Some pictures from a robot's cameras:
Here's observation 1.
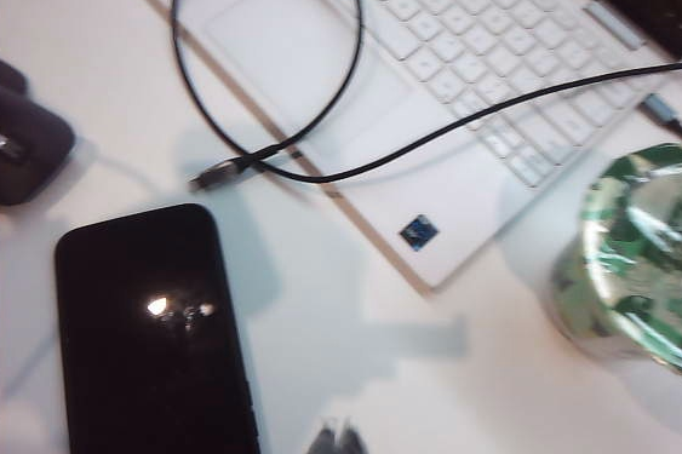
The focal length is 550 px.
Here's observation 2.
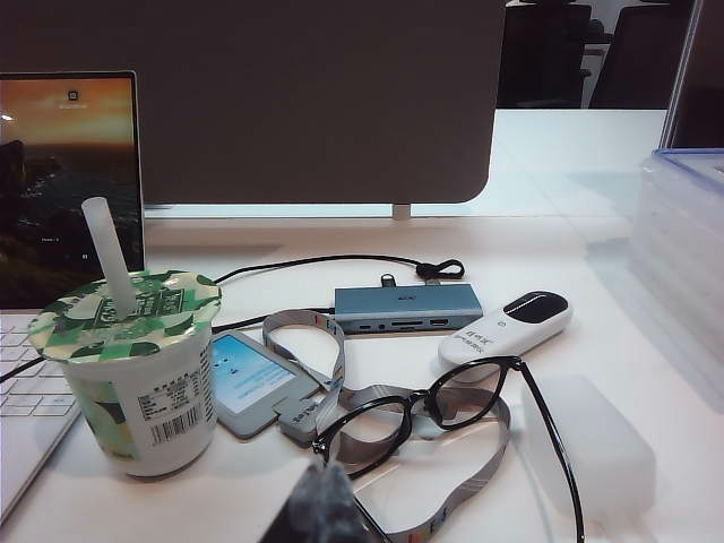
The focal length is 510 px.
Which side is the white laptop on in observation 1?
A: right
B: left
A
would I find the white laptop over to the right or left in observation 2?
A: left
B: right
A
